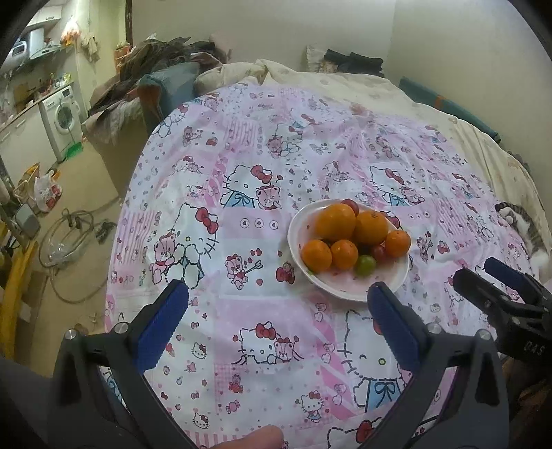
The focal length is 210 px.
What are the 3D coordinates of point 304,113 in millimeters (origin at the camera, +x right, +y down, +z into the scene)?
(92, -363, 643)

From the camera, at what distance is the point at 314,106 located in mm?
698

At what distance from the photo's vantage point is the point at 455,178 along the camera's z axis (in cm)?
48.8

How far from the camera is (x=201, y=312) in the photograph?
8.71 inches

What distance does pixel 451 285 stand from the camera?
0.861 ft

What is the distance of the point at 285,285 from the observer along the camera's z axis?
0.899ft

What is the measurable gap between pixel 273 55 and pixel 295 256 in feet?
5.11

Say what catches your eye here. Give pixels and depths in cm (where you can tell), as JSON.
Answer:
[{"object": "washing machine", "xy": [62, 117]}, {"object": "pink patterned cloth", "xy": [262, 173], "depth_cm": 41.3}, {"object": "green grape", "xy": [365, 265], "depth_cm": 28.5}, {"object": "white plate", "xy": [358, 288], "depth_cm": 27.1}, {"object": "cat", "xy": [528, 231]}]

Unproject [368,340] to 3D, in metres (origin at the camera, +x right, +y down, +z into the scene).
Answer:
(0.114, 0.147, 0.219)

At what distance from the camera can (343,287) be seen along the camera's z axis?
0.888 feet

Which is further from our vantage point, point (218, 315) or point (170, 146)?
point (170, 146)

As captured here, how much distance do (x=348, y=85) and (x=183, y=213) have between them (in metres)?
1.23

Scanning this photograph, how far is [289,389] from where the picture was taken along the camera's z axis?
17.5 cm

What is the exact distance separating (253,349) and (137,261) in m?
0.21

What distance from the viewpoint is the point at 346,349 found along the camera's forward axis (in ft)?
0.70

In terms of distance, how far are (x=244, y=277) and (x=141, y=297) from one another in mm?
146

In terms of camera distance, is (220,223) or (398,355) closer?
(398,355)

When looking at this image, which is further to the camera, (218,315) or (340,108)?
(340,108)
